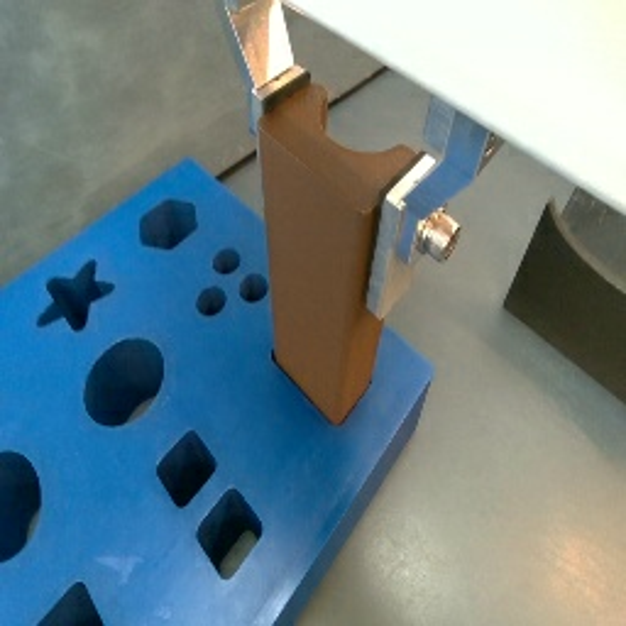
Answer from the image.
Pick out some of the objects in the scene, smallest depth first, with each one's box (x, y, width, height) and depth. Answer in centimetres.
blue shape sorting board: [0, 161, 430, 465]; 18.5 cm
dark curved block: [504, 203, 122, 198]; 24.9 cm

